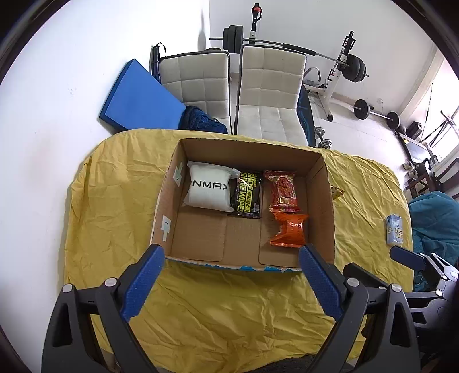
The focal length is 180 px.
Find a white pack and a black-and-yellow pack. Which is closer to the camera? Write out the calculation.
White pack: pixel (209, 188), depth ≈ 36.8 cm
Black-and-yellow pack: pixel (246, 197), depth ≈ 40.9 cm
Comparison: 36.8 < 40.9
Closer: white pack
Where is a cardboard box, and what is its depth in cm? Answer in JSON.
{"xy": [192, 235], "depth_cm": 38.6}
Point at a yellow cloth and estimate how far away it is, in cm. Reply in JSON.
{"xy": [203, 320], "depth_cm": 30.7}
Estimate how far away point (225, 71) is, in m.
0.73
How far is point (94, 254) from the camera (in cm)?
33.8
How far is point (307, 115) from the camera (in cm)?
140.6
